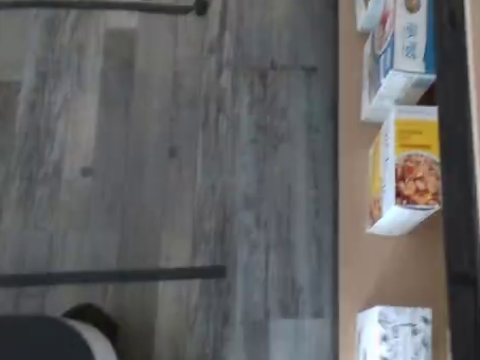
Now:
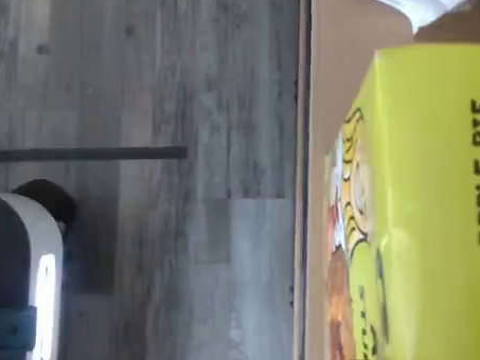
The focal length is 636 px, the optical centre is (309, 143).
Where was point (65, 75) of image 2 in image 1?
[107, 196]
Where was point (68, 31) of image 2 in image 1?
[112, 153]
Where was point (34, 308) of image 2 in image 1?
out of view
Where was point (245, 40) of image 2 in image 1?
[283, 161]
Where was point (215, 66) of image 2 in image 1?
[254, 185]
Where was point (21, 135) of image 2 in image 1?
[61, 256]
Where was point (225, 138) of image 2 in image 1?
[264, 256]
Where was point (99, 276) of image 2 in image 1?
out of view
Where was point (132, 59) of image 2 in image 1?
[174, 180]
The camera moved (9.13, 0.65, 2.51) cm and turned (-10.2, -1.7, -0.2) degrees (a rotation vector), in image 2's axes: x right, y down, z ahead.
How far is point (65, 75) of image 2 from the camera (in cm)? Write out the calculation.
Match in image 1: (107, 196)
Lens distortion: small
With the camera's turn undone = (107, 196) rotated by (10.2, 1.7, 0.2) degrees = (127, 82)
Disparity in x = 127 - 65 = 62 px
Pixels from centre = 127 - 309 = -182 px
Depth = (focal length · move right - pixels from centre · move ahead) / disparity = (636 · 9.13 - (-182) · 2.51) / 62 = (5806.68 - (-456.82)) / 62 = 6263.5 / 62 = 101.0 cm
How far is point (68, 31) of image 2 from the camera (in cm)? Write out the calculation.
Match in image 1: (112, 153)
Lens distortion: small
With the camera's turn undone = (112, 153) rotated by (10.2, 1.7, 0.2) degrees = (130, 39)
Disparity in x = 130 - 68 = 62 px
Pixels from centre = 130 - 309 = -179 px
Depth = (focal length · move right - pixels from centre · move ahead) / disparity = (636 · 9.13 - (-179) · 2.51) / 62 = (5806.68 - (-449.29)) / 62 = 6255.97 / 62 = 100.9 cm
